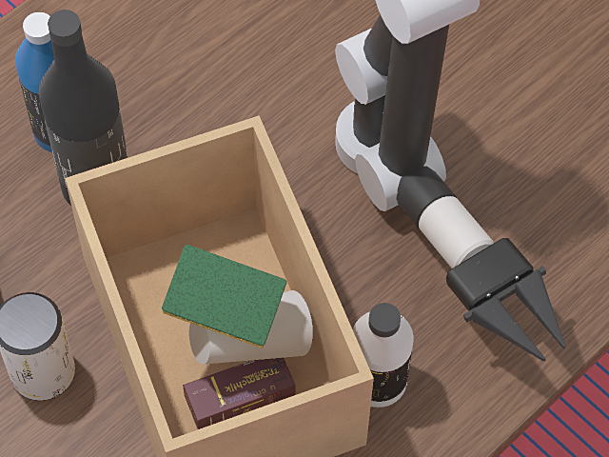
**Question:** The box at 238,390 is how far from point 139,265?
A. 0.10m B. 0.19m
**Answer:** B.

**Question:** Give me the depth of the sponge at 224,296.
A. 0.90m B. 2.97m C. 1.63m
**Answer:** C.

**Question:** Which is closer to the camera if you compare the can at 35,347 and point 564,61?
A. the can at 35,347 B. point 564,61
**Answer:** A.

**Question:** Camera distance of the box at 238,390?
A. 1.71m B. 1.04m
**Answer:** A.

